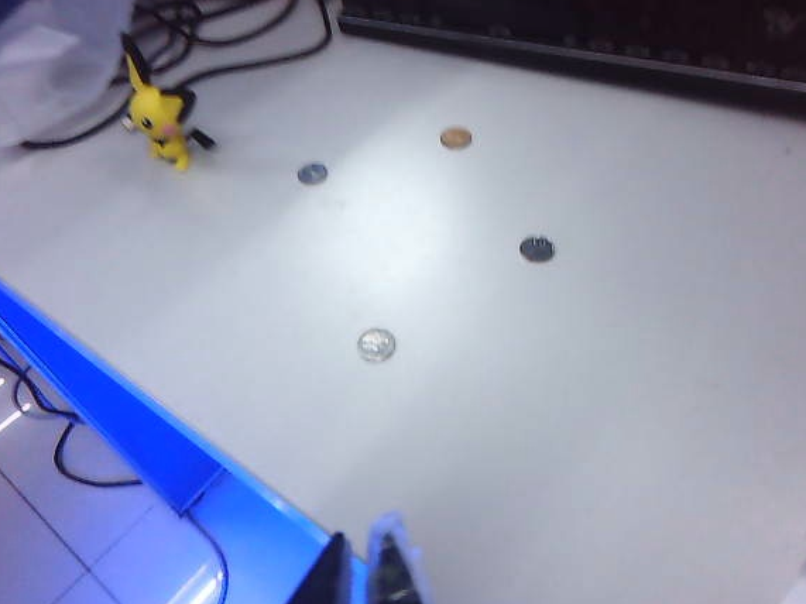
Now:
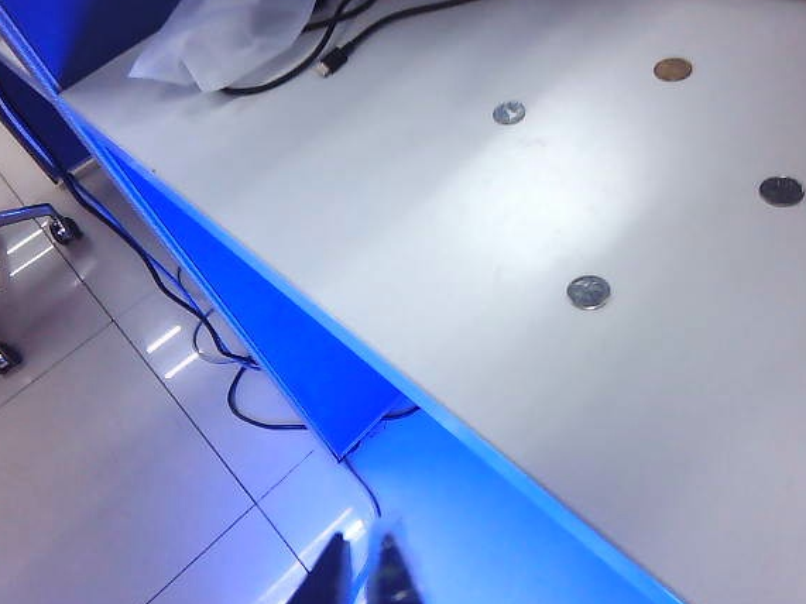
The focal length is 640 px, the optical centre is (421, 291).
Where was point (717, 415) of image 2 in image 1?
[480, 451]
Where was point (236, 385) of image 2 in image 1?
[64, 442]
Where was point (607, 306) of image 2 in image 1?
[393, 358]
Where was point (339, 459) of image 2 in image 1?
[181, 513]
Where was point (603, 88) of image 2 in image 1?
[397, 153]
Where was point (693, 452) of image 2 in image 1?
[459, 486]
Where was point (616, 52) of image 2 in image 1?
[410, 120]
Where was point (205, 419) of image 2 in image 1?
[28, 483]
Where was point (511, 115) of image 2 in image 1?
[315, 176]
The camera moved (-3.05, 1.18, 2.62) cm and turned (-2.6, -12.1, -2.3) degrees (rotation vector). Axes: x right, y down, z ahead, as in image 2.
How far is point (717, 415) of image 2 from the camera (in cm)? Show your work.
Same point in image 1: (480, 451)
Lens distortion: small
Without the rotation = (480, 451) rotated by (2.6, 12.1, 2.3) degrees = (613, 431)
Disparity in x = 613 - 717 = -104 px
Pixels from centre = 613 - 421 = 192 px
Depth = (focal length * move right - pixels from centre * move ahead) / disparity = (640 * (-3.05) - 192 * 2.62) / (-104) = (-1952 - 503.04) / (-104) = -2455.04 / (-104) = 23.6 cm
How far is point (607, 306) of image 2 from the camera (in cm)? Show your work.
Same point in image 1: (393, 358)
Lens distortion: small
Without the rotation = (393, 358) rotated by (2.6, 12.1, 2.3) degrees = (527, 331)
Disparity in x = 527 - 607 = -80 px
Pixels from centre = 527 - 421 = 106 px
Depth = (focal length * move right - pixels from centre * move ahead) / disparity = (640 * (-3.05) - 106 * 2.62) / (-80) = (-1952 - 277.72) / (-80) = -2229.72 / (-80) = 27.9 cm
